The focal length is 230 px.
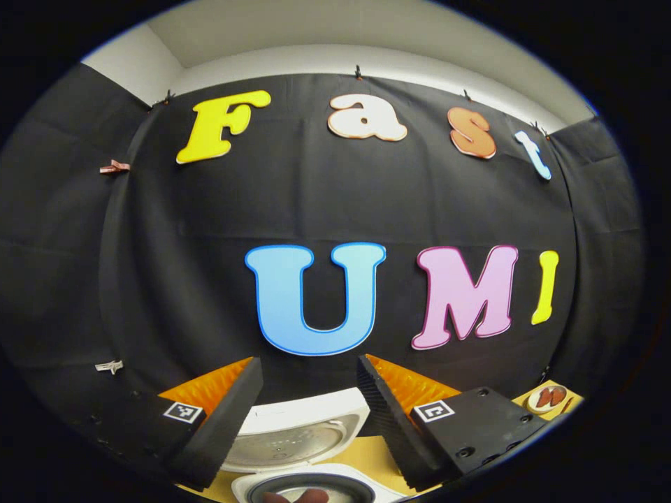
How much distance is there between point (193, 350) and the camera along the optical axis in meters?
0.445

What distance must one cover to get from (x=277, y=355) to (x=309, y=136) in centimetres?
66.2

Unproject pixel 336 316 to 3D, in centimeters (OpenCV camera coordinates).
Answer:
(0.5, 16.9, 49.8)

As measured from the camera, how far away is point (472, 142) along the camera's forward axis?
565mm

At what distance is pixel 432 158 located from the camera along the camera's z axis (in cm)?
55.5

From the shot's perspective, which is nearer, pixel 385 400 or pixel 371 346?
pixel 385 400

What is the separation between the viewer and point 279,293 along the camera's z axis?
1.617 ft

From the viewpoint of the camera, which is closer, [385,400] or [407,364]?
[385,400]

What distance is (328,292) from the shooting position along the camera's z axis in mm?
503

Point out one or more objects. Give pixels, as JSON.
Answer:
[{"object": "open lid", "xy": [304, 433]}, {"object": "cooker", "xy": [311, 482]}, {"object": "small round dish", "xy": [548, 397]}]

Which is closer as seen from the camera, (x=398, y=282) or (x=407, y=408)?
(x=407, y=408)

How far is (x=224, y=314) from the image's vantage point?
48.0 centimetres

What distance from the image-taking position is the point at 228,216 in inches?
19.87

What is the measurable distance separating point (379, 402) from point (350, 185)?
526 millimetres

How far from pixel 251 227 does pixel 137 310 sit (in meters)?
0.454

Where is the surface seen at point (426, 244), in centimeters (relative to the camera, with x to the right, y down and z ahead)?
(22.9, -2.1, 52.7)

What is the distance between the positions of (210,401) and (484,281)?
2.121 feet

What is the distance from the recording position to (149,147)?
49.2cm
